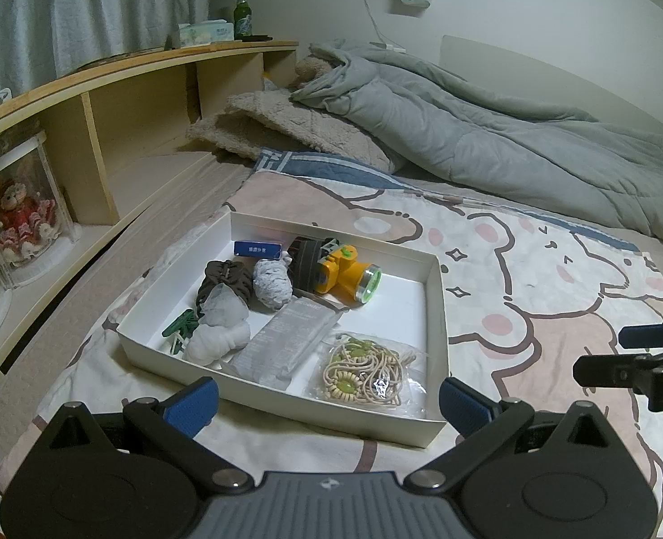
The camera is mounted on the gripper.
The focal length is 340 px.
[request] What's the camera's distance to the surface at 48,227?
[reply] 40.7 centimetres
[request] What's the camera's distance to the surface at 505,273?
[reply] 49.6 centimetres
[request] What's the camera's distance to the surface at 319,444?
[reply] 25.5 centimetres
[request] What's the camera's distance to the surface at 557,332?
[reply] 39.2 centimetres
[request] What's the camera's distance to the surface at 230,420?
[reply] 27.7 centimetres
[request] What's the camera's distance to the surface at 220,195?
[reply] 65.5 centimetres
